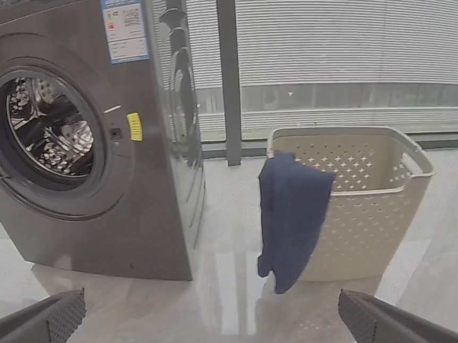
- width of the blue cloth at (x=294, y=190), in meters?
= 0.119
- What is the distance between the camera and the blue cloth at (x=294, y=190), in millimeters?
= 501
